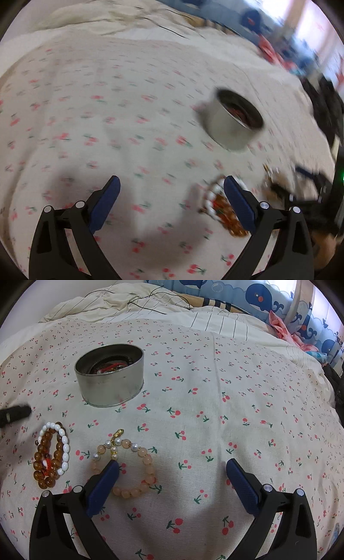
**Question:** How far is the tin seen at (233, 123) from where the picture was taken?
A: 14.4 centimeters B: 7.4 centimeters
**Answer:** A

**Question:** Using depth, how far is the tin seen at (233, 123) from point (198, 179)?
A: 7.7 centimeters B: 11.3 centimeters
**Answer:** A

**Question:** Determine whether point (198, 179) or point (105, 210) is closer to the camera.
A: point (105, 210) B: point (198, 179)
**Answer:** A

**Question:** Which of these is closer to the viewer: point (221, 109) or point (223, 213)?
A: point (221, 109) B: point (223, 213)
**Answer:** B

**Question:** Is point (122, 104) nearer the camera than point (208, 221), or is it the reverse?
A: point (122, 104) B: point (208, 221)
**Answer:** B

